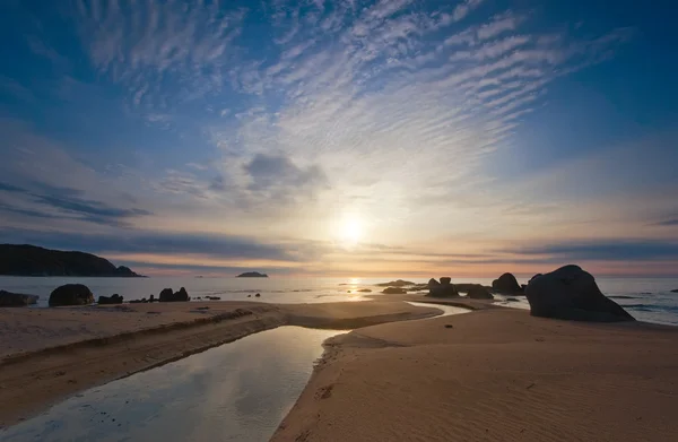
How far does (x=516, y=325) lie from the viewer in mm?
25359

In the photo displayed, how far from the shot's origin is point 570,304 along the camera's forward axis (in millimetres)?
29250

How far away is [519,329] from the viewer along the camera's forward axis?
23391 mm

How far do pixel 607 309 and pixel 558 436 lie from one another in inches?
1099

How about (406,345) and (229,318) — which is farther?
(229,318)

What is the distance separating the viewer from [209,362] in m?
17.1

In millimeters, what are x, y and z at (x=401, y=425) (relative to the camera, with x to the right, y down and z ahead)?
(1449, 4726, 7922)

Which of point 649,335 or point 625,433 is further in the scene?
point 649,335

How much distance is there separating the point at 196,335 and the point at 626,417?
21532 mm

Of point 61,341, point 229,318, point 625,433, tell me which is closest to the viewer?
point 625,433

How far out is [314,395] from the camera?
36.1 feet

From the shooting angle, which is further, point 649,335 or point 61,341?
point 649,335

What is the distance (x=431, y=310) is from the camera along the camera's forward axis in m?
41.5

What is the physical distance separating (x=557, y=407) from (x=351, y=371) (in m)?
6.86

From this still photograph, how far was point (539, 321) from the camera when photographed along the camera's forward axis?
2744cm

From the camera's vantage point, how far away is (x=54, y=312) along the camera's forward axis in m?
22.2

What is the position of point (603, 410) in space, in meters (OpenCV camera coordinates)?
(6.25, 4.48, 8.09)

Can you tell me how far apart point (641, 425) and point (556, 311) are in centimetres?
2575

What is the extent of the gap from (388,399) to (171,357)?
1309 centimetres

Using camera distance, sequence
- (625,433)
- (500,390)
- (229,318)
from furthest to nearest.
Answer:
(229,318), (500,390), (625,433)

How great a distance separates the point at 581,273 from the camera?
2947 cm

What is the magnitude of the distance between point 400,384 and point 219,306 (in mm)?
30310

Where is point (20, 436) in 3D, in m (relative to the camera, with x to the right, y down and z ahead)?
(-8.06, 5.47, 8.69)
